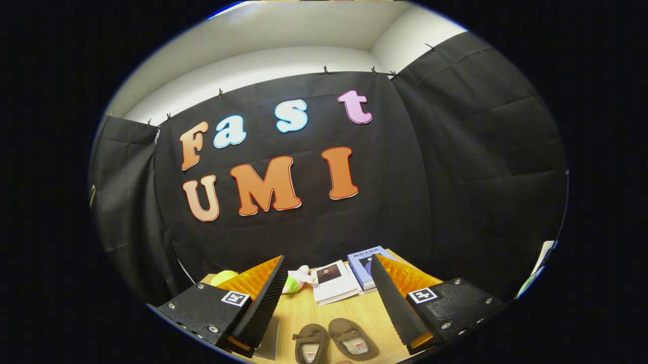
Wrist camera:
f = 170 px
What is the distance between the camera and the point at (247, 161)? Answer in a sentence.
It's roughly 33.5 inches from the lens.
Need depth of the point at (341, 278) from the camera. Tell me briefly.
22.3 inches from the camera.
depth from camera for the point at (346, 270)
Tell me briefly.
Approximately 24.3 inches.
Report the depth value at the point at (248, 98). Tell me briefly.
Close to 33.6 inches.
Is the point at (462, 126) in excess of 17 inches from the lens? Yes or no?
Yes
